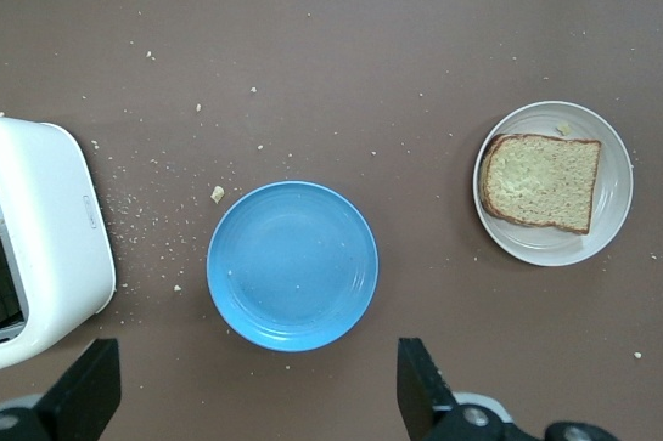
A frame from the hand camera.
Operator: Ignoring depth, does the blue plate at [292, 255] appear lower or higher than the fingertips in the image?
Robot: higher
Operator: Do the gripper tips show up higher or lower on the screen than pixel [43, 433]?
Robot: higher
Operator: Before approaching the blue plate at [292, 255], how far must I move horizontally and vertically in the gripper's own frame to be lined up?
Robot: 1.3 centimetres right, 7.4 centimetres down
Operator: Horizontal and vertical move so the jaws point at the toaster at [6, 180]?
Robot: 22.9 centimetres left, 3.4 centimetres up
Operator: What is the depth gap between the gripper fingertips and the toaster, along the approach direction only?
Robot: 23.4 centimetres
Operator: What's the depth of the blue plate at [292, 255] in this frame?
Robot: 56.1 centimetres
